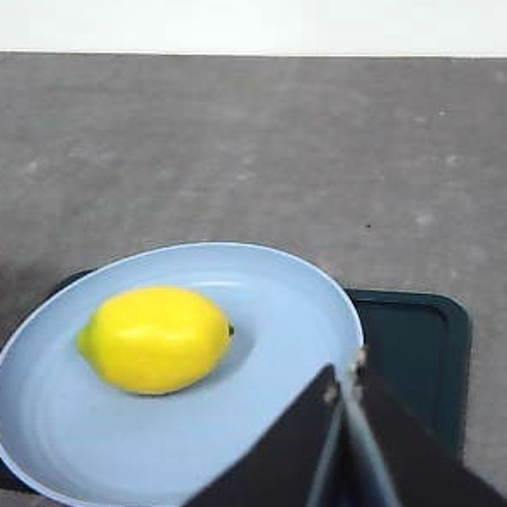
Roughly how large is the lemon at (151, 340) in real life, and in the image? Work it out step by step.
Physical size ≈ 7.0 cm
Edge pixels: (94, 369), (218, 307)
Size in pixels = √((218 − 94)² + (369 − 307)²) = 139 px
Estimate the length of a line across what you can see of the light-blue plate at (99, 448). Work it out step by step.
Physical size ≈ 19.5 cm
Edge pixels: (23, 479), (290, 256)
Size in pixels = √((290 − 23)² + (479 − 256)²) = 348 px
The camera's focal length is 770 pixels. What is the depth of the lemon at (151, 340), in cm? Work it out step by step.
Depth = focal length × physical size ÷ size in pixels = 770 × 7.0 ÷ 139 = 38.8 cm
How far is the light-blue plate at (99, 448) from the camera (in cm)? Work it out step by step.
Depth = focal length × physical size ÷ size in pixels = 770 × 19.5 ÷ 348 = 43.1 cm
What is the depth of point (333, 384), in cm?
11.9
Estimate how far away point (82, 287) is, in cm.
46.5
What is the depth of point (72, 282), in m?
0.47
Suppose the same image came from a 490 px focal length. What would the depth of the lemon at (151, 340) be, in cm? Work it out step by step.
Depth = focal length × physical size ÷ size in pixels = 490 × 7.0 ÷ 139 = 24.7 cm
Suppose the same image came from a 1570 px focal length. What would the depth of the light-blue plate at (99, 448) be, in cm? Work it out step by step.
Depth = focal length × physical size ÷ size in pixels = 1570 × 19.5 ÷ 348 = 88.0 cm
